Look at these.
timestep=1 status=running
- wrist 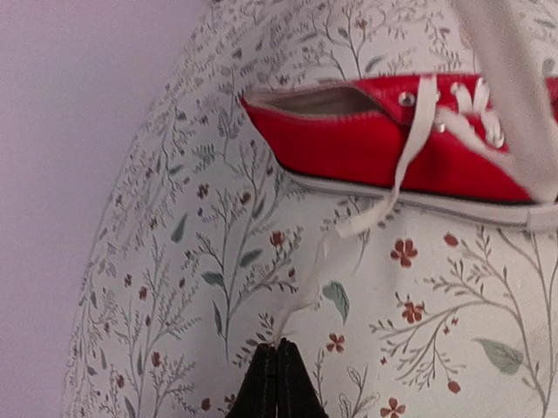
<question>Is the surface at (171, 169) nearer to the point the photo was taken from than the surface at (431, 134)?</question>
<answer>no</answer>
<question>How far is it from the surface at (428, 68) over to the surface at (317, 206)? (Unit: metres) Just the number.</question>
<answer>0.146</answer>
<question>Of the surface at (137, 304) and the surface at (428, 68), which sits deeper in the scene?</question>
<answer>surface at (137, 304)</answer>
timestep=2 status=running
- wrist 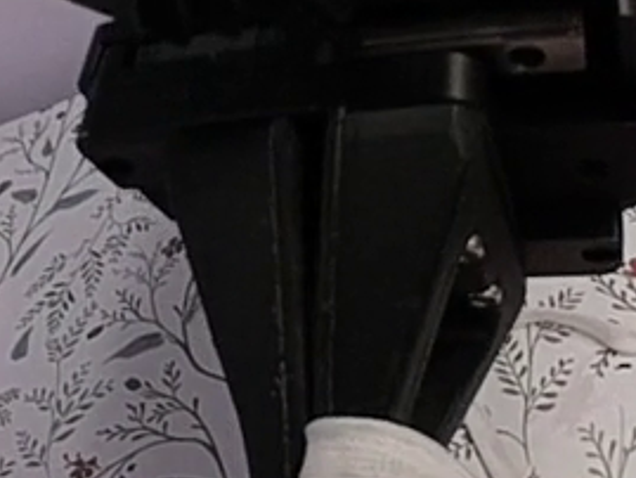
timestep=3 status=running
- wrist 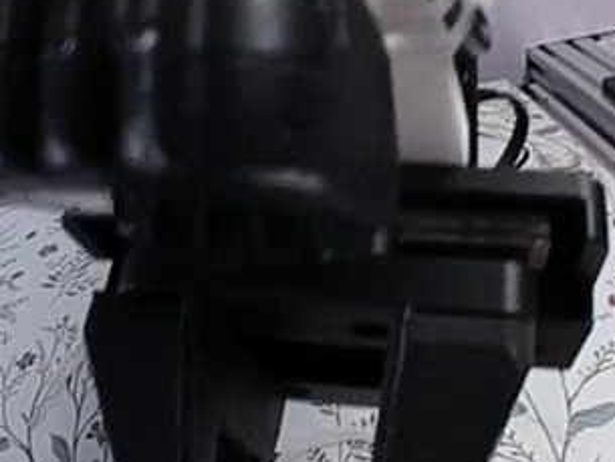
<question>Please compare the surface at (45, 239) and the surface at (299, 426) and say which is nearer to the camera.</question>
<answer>surface at (299, 426)</answer>
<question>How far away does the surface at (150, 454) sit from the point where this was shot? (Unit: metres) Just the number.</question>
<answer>0.106</answer>
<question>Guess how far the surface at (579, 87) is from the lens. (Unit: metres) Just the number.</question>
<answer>0.534</answer>
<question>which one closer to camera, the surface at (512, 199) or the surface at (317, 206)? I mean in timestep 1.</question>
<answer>surface at (512, 199)</answer>
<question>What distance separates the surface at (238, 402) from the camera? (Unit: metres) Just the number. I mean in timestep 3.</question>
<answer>0.129</answer>
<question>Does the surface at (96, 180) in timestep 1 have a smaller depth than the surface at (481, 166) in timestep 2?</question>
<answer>no</answer>
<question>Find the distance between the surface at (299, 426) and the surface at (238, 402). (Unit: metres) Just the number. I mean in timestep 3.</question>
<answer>0.174</answer>
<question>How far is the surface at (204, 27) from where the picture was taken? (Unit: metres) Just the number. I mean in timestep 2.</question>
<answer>0.093</answer>
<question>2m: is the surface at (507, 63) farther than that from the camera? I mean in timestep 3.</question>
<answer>no</answer>
